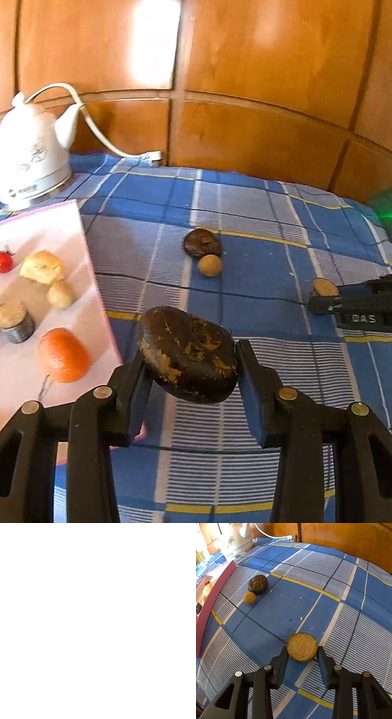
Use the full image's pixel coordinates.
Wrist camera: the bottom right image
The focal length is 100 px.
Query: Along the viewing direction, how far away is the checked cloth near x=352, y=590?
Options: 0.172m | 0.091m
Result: 0.172m
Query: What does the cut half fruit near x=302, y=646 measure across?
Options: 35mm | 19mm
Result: 35mm
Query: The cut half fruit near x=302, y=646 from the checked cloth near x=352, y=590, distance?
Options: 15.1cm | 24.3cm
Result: 15.1cm
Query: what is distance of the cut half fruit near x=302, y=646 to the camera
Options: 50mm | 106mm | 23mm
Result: 106mm
